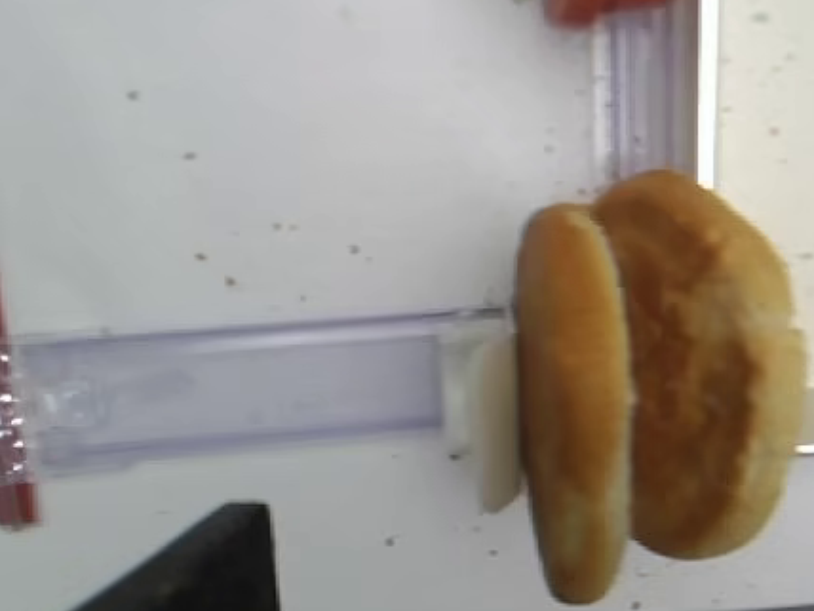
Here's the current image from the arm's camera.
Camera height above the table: 10 inches
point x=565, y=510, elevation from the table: 3 inches
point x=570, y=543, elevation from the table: 3 inches
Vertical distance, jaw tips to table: 5 inches
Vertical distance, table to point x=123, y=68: 0 inches
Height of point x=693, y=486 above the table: 3 inches
